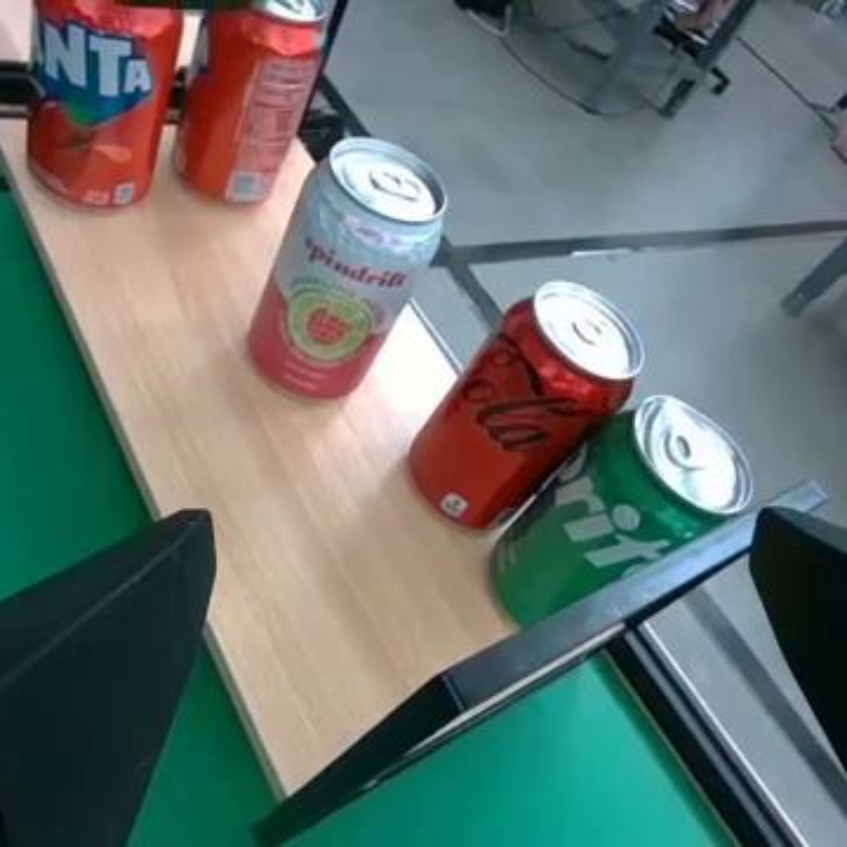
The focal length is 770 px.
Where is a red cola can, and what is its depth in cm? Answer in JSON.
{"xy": [551, 375], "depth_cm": 31.1}
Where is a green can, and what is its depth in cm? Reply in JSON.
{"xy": [650, 485], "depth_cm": 28.8}
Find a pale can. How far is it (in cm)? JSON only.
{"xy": [356, 250], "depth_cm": 32.2}
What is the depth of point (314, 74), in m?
0.417
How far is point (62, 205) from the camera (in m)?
0.406
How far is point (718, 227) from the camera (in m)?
2.882
